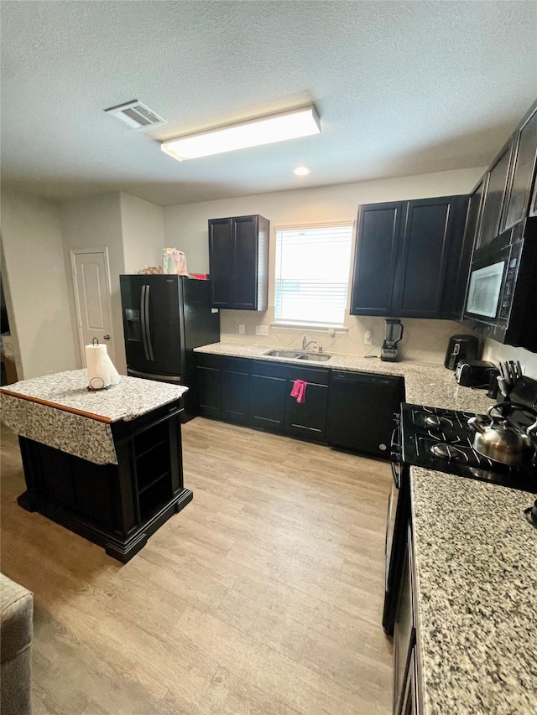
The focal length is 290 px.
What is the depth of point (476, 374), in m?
2.266
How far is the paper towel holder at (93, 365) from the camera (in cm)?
190.7
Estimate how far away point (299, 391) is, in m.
2.996
